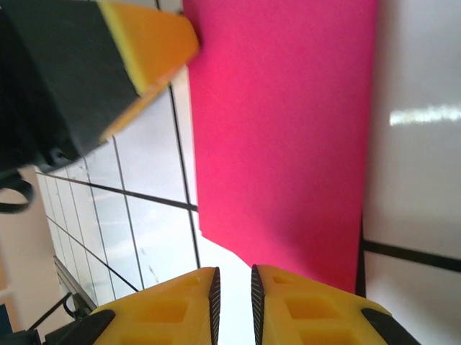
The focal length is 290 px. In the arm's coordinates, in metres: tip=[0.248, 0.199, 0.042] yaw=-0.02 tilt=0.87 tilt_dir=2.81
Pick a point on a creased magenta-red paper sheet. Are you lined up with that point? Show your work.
Creased magenta-red paper sheet: at (281, 71)
Where the gripper would land if it went straight down: (295, 248)
Error right in the image ≈ -0.006 m
Error up in the image ≈ 0.067 m
Image right, in the arm's axes = (cos(yaw), sin(yaw)) = (cos(-0.02), sin(-0.02)) = (1.000, -0.020)
Image up, in the arm's axes = (-sin(yaw), cos(yaw)) = (0.020, 1.000)
Move = error right · image right + error up · image up = -0.006 · (1.000, -0.020) + 0.067 · (0.020, 1.000) = (-0.005, 0.067) m
New position = tip + move = (0.248, 0.199) + (-0.005, 0.067) = (0.243, 0.266) m
Distance to move = √((-0.005)² + 0.067²) = 0.067 m
Lined up (within 0.02 m)? 0.067 ≥ 0.02, so no
